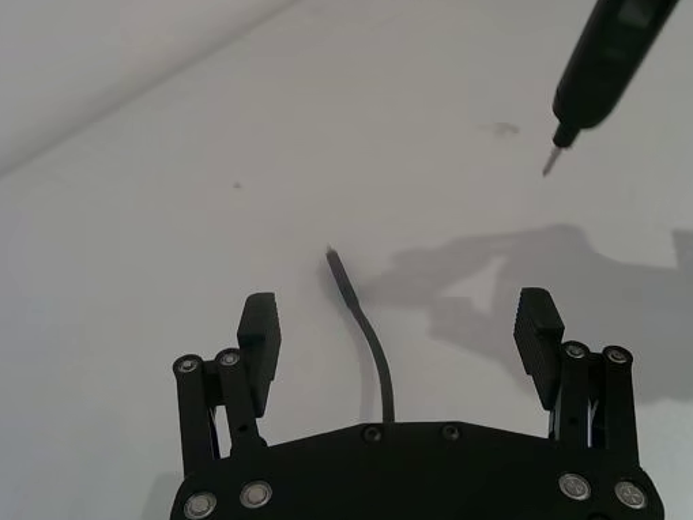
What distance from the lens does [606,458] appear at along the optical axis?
0.10 meters

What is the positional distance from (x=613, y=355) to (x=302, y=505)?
94mm

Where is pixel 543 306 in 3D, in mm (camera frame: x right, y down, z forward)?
(61, 14, 161)

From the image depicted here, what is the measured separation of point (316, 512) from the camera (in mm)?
98

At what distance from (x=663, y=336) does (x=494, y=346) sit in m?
0.09

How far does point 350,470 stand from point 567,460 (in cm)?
4.3

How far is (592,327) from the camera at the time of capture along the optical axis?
29.5 centimetres

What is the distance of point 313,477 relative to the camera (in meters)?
0.10

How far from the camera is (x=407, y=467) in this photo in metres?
0.10

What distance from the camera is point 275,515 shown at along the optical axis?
98 mm

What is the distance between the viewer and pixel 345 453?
107mm

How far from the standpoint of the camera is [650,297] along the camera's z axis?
0.30 m

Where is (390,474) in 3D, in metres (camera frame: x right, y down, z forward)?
(0.008, 0.041, 0.103)

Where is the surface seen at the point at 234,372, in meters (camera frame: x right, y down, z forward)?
(-0.030, 0.031, 0.149)

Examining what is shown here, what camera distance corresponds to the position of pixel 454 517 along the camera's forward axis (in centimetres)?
9.5
